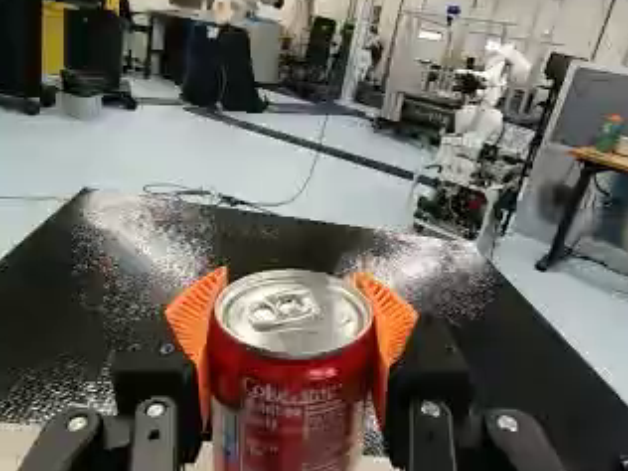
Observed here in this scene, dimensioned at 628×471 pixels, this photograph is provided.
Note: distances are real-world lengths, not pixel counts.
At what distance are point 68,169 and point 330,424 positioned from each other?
306.2 centimetres

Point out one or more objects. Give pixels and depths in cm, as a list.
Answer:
- red drink can (291, 462): 16.7 cm

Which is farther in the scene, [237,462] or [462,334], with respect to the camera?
[462,334]

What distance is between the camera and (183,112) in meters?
5.04

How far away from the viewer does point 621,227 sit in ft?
9.99

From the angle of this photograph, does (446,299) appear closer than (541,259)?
Yes

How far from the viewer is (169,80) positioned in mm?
6904

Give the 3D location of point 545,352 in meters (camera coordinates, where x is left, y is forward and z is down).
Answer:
(-0.185, 0.392, 0.094)

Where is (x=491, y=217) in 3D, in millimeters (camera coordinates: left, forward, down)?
(-1054, 2873, -105)

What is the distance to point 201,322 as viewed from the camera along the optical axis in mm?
165

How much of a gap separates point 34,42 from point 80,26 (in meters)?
0.50

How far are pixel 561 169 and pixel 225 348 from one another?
136.71 inches

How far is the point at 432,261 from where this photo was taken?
52.2cm

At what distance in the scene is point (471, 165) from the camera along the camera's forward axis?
9.348 feet

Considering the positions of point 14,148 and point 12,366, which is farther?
point 14,148

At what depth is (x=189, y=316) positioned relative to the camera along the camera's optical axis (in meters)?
0.17

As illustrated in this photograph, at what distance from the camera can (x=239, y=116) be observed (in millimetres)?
5402

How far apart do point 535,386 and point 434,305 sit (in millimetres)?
110
